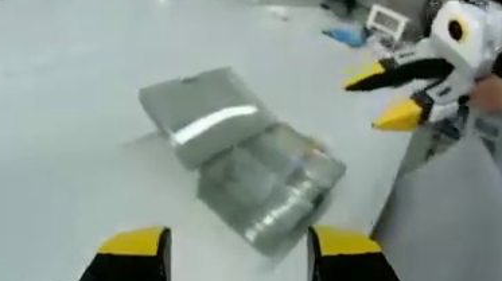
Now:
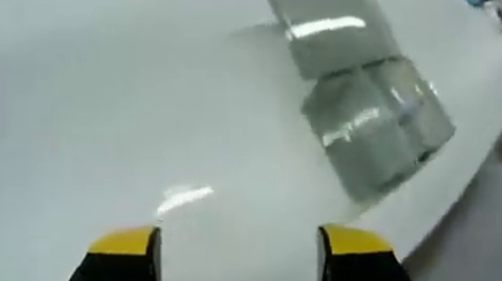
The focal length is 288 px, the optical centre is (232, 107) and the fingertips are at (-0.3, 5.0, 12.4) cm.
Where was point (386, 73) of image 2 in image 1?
[265, 143]
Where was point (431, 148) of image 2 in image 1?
[325, 189]
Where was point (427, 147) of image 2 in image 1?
[321, 189]
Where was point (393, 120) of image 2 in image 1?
[278, 180]
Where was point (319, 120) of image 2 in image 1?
[214, 200]
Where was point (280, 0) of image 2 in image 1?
[156, 111]
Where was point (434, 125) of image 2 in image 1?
[323, 169]
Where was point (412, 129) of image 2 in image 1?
[302, 182]
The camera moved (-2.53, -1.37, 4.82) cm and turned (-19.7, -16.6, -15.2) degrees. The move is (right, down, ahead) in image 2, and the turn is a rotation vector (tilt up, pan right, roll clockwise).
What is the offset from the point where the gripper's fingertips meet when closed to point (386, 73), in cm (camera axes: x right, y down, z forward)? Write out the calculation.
Same point in image 1: (265, 143)
Lens distortion: too large to triangulate
Depth by eye ≈ 27.9 cm
Right of the camera ≈ 16.8 cm
Down from the camera ≈ -3.8 cm
Offset = (right, down, depth) - fingertips = (16.8, -3.8, 27.9) - (-0.3, 5.0, 12.4) = (17.1, -8.8, 15.5) cm
If I closed now, would that point be between the fingertips? no
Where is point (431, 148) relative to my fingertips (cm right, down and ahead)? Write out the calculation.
Same point in image 1: (325, 189)
Lens distortion: too large to triangulate
Depth by eye ≈ 23.7 cm
Right of the camera ≈ 20.0 cm
Down from the camera ≈ 4.1 cm
Offset = (right, down, depth) - fingertips = (20.0, 4.1, 23.7) - (-0.3, 5.0, 12.4) = (20.3, -0.9, 11.3) cm
If I closed now, would that point be between the fingertips? no
